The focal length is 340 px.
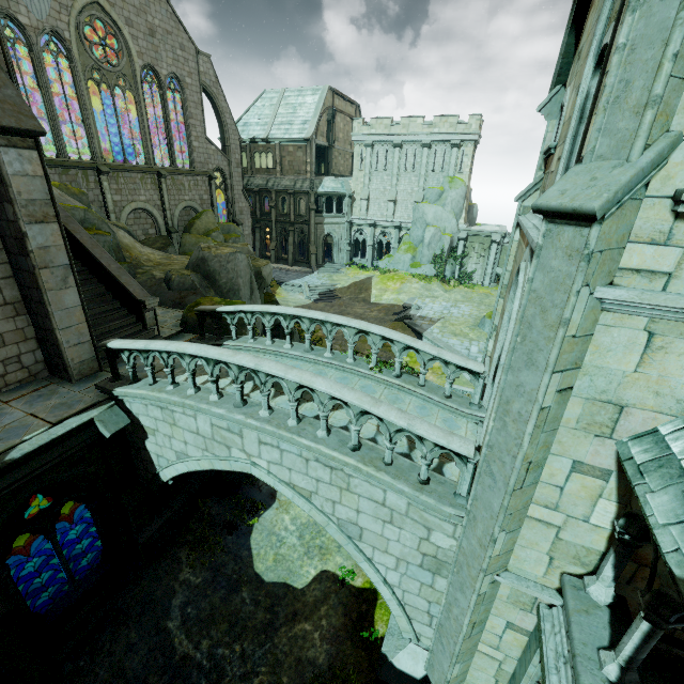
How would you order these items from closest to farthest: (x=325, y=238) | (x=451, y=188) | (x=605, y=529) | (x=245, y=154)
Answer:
(x=605, y=529), (x=451, y=188), (x=325, y=238), (x=245, y=154)

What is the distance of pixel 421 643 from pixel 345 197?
42560 mm

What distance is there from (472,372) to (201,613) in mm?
10129

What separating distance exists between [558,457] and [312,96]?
1886 inches

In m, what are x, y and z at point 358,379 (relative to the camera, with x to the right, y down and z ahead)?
(0.45, 1.03, 9.27)

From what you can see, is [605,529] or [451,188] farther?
[451,188]

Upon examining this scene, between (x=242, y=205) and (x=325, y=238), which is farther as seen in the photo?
(x=325, y=238)

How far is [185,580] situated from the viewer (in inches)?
407

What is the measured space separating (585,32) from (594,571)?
10.0 m

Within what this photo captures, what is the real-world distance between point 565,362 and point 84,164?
2966 cm

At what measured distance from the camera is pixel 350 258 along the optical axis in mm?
45312

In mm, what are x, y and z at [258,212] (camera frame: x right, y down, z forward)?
(-10832, -16766, 44156)

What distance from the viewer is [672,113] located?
2.99 meters

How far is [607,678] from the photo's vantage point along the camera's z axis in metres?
3.94

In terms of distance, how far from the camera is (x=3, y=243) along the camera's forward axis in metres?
8.22

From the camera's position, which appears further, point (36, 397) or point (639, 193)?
point (36, 397)

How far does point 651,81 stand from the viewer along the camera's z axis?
2.88 metres

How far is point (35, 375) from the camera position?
9.45 metres

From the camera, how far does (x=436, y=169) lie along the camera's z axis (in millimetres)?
37875

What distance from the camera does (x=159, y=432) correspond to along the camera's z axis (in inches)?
345

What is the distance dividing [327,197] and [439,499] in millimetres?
45838

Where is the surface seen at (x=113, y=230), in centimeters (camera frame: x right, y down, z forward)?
(-1196, -585, 1792)

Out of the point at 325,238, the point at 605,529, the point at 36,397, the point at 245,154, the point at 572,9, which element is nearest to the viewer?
the point at 605,529
